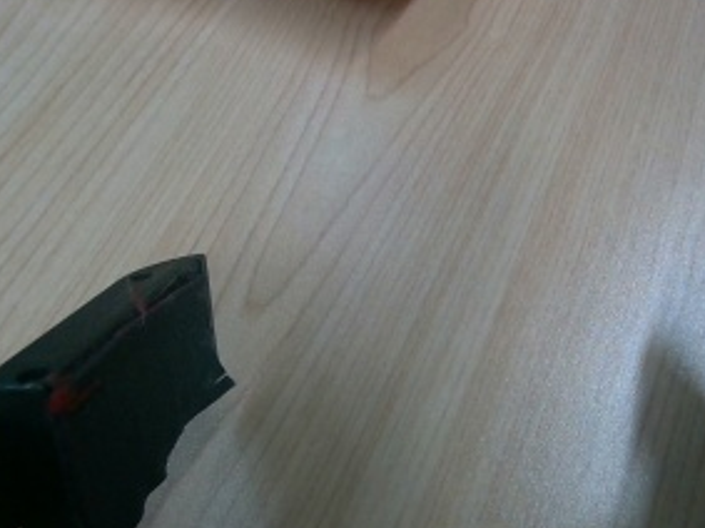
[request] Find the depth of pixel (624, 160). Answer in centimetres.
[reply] 11.7 centimetres
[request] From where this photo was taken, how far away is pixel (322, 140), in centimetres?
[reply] 13.2 centimetres
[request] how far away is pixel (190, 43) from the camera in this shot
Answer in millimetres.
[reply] 153 millimetres
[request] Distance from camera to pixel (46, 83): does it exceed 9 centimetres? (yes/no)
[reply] Yes
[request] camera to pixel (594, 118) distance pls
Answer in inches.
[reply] 4.8 inches
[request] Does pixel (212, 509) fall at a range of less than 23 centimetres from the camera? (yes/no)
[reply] Yes
